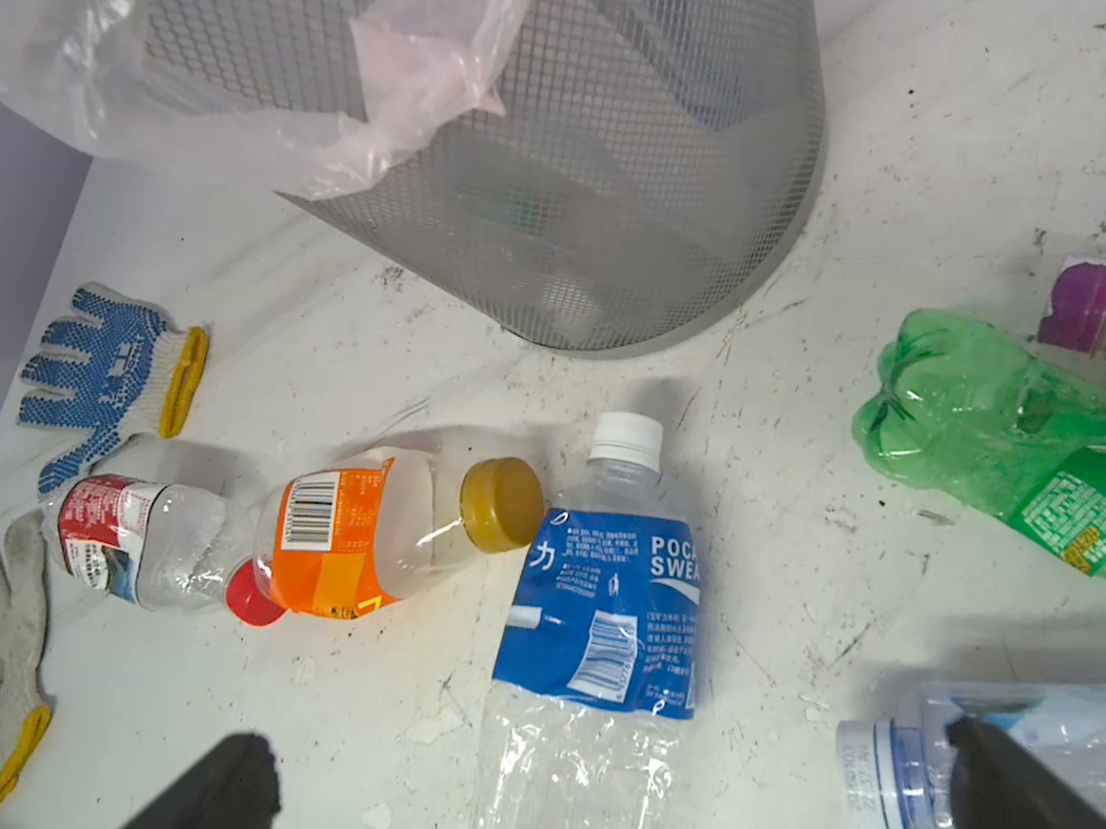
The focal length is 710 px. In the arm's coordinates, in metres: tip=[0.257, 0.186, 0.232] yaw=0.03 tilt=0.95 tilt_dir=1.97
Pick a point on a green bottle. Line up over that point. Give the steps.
Green bottle: at (1101, 480)
Going straight down, the gripper lands at: (847, 699)
Error right in the image ~ 0.095 m
Error up in the image ~ 0.063 m
Image right, in the arm's axes = (cos(yaw), sin(yaw)) = (cos(0.03), sin(0.03)) = (1.000, 0.030)
Image up, in the arm's axes = (-sin(yaw), cos(yaw)) = (-0.030, 1.000)
Move = error right * image right + error up * image up = 0.095 * (1.000, 0.030) + 0.063 * (-0.030, 1.000) = (0.093, 0.066) m
Target = tip + move = (0.257, 0.186) + (0.093, 0.066) = (0.350, 0.252) m
Length of the move = sqrt(0.093**2 + 0.066**2) = 0.114 m
Already lined up (within 0.02 m)? 0.114 >= 0.02, so no
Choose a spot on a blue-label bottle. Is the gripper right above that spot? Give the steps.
Blue-label bottle: at (594, 622)
Going straight down, the gripper lands at: (847, 699)
Error right in the image ~ -0.083 m
Error up in the image ~ 0.027 m
Image right, in the arm's axes = (cos(yaw), sin(yaw)) = (cos(0.03), sin(0.03)) = (1.000, 0.030)
Image up, in the arm's axes = (-sin(yaw), cos(yaw)) = (-0.030, 1.000)
Move = error right * image right + error up * image up = -0.083 * (1.000, 0.030) + 0.027 * (-0.030, 1.000) = (-0.084, 0.025) m
Target = tip + move = (0.257, 0.186) + (-0.084, 0.025) = (0.173, 0.211) m
Length of the move = sqrt((-0.084)**2 + 0.025**2) = 0.088 m
Lined up (within 0.02 m)? 0.088 >= 0.02, so no
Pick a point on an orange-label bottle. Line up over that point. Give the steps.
Orange-label bottle: at (357, 534)
Going straight down, the gripper lands at: (847, 699)
Error right in the image ~ -0.213 m
Error up in the image ~ 0.068 m
Image right, in the arm's axes = (cos(yaw), sin(yaw)) = (cos(0.03), sin(0.03)) = (1.000, 0.030)
Image up, in the arm's axes = (-sin(yaw), cos(yaw)) = (-0.030, 1.000)
Move = error right * image right + error up * image up = -0.213 * (1.000, 0.030) + 0.068 * (-0.030, 1.000) = (-0.215, 0.062) m
Target = tip + move = (0.257, 0.186) + (-0.215, 0.062) = (0.042, 0.248) m
Length of the move = sqrt((-0.215)**2 + 0.062**2) = 0.224 m
Already lined up (within 0.02 m)? 0.224 >= 0.02, so no
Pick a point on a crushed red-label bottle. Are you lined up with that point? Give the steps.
Crushed red-label bottle: at (127, 540)
Going straight down, the gripper lands at: (847, 699)
Error right in the image ~ -0.378 m
Error up in the image ~ 0.077 m
Image right, in the arm's axes = (cos(yaw), sin(yaw)) = (cos(0.03), sin(0.03)) = (1.000, 0.030)
Image up, in the arm's axes = (-sin(yaw), cos(yaw)) = (-0.030, 1.000)
Move = error right * image right + error up * image up = -0.378 * (1.000, 0.030) + 0.077 * (-0.030, 1.000) = (-0.380, 0.066) m
Target = tip + move = (0.257, 0.186) + (-0.380, 0.066) = (-0.123, 0.252) m
Length of the move = sqrt((-0.380)**2 + 0.066**2) = 0.386 m
Lined up (within 0.02 m)? 0.386 >= 0.02, so no
